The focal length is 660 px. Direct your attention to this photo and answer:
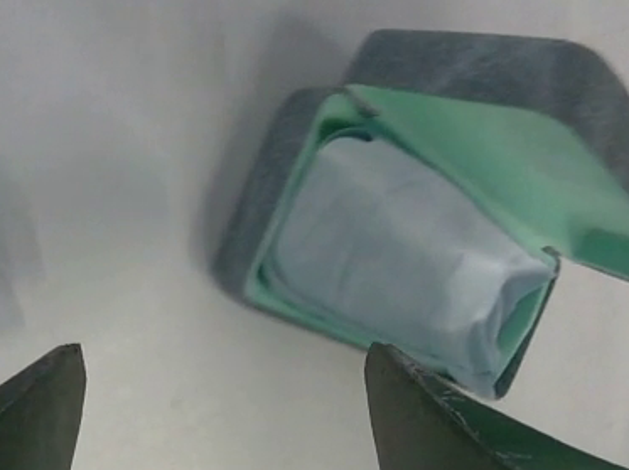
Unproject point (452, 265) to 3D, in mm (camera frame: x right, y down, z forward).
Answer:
(52, 12, 260)

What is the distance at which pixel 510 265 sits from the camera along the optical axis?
0.283 meters

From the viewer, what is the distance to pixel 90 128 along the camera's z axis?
15.4 centimetres

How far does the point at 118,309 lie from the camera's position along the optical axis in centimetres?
17.0

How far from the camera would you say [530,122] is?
14.6cm

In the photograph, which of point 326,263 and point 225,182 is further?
point 326,263

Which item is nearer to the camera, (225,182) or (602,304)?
(225,182)

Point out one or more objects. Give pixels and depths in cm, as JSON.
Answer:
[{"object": "pale cloth", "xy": [400, 255], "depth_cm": 23.9}, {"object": "case", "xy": [478, 196], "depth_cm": 23.5}]

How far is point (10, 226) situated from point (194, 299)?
58mm

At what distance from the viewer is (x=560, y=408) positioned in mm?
369

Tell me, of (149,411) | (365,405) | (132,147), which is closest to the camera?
(132,147)

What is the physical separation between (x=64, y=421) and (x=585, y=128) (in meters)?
0.120

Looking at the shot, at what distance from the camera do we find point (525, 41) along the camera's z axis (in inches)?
5.68

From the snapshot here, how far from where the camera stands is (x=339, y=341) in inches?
9.13

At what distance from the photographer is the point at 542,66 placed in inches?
5.52

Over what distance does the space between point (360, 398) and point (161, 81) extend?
0.142 metres

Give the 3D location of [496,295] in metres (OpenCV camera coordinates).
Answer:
(0.075, 0.026, 0.285)

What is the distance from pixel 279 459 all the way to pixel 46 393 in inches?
5.01
